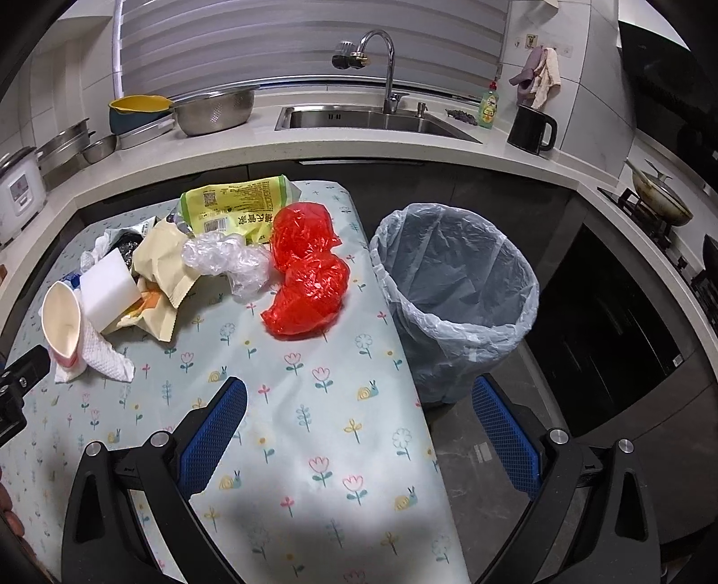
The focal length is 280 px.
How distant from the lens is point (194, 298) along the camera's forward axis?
11.05 inches

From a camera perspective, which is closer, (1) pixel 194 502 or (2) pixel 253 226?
(1) pixel 194 502

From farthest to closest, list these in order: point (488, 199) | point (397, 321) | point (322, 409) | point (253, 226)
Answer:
point (488, 199) > point (253, 226) > point (397, 321) > point (322, 409)

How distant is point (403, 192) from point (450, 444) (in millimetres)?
843

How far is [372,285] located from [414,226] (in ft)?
0.590

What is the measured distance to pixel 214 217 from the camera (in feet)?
1.076

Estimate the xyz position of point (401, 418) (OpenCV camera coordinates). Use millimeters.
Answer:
(34, 95, 214)

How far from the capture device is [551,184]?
2.242ft

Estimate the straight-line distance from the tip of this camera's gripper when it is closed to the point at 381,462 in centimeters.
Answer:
10.6

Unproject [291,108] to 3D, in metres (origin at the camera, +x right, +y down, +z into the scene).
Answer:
(-0.250, -0.703, 0.807)

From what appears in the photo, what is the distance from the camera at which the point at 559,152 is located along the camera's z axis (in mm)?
708

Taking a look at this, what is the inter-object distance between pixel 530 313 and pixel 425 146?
44.1cm

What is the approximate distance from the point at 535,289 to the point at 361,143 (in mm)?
438

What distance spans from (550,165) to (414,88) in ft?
2.122

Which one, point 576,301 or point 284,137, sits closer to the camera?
point 284,137

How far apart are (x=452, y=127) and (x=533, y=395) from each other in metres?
1.116

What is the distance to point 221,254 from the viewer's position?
25.3cm

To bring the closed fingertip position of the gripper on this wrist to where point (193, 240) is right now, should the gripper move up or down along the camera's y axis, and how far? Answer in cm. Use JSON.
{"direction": "up", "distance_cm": 10.1}

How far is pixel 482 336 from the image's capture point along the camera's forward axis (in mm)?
275

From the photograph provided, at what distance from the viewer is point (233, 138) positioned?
20.44 inches

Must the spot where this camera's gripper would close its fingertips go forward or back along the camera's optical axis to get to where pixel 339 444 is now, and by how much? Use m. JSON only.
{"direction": "forward", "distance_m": 0.067}

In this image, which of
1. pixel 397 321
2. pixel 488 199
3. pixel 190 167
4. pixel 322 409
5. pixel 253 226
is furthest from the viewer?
pixel 488 199

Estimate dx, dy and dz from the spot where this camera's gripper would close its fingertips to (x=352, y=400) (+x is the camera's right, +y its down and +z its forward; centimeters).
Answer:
(-0.8, 4.5, 9.4)

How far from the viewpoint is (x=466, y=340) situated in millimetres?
269

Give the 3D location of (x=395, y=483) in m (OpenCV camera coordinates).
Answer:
(0.026, 0.137, 0.177)

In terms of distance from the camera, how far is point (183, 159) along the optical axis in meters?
0.441

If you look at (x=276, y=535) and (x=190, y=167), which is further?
(x=190, y=167)
